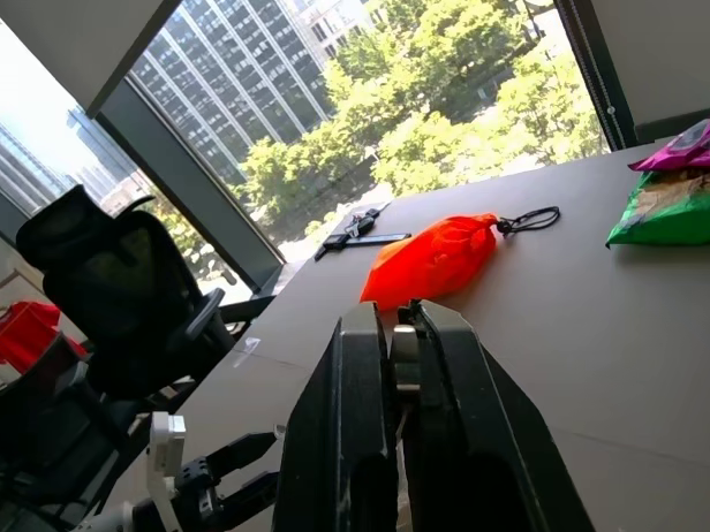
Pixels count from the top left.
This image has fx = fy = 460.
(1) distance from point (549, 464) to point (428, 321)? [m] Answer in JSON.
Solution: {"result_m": 0.031}
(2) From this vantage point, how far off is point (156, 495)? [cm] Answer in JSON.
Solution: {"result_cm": 34.9}
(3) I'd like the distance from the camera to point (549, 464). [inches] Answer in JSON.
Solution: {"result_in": 2.4}
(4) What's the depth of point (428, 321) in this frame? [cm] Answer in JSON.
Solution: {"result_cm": 8.5}
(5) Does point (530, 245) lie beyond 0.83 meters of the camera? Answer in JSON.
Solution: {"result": false}
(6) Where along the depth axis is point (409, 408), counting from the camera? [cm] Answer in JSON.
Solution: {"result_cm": 7.2}
